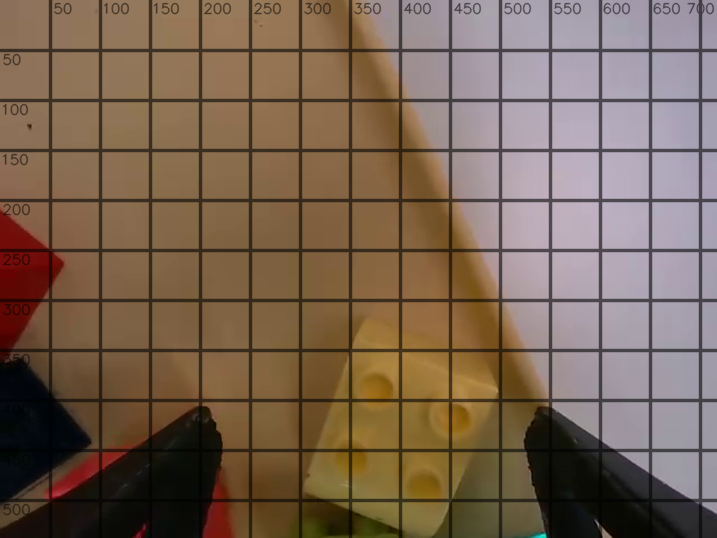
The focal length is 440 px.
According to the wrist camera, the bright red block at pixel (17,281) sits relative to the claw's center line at 2.3 centimetres up.
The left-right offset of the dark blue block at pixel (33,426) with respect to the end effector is 8.7 centimetres left.
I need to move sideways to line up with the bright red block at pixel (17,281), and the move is 8.9 centimetres left.
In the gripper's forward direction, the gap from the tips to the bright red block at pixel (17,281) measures 2.7 centimetres.
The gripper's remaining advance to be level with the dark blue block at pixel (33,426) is 1.3 centimetres.
